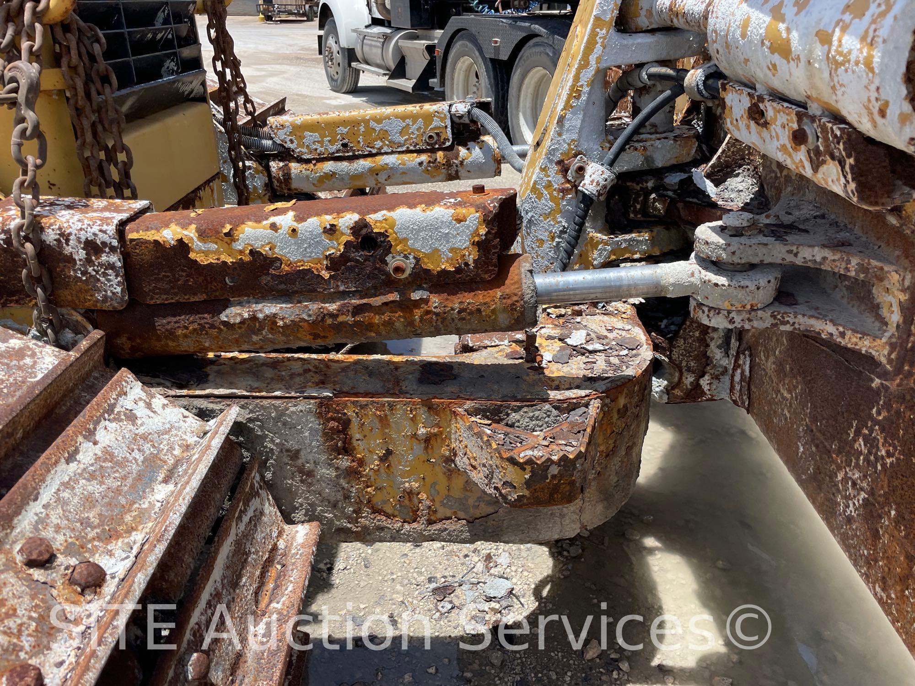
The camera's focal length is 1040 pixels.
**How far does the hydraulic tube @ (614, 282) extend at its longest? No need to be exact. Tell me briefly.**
0.3 m, roughly.

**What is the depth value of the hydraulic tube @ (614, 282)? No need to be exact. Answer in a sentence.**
The camera is 1.9 m from the hydraulic tube @ (614, 282).

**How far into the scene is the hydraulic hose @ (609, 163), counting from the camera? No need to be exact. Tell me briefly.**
Somewhere near 2.4 m.

